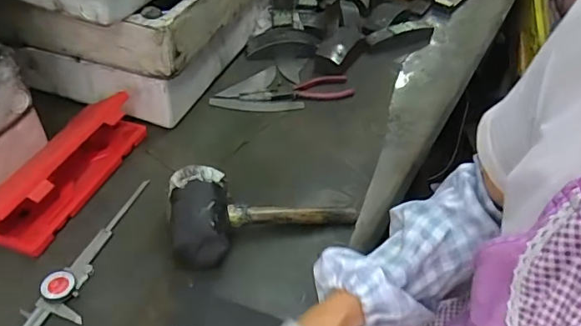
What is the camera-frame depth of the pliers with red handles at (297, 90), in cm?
80.6
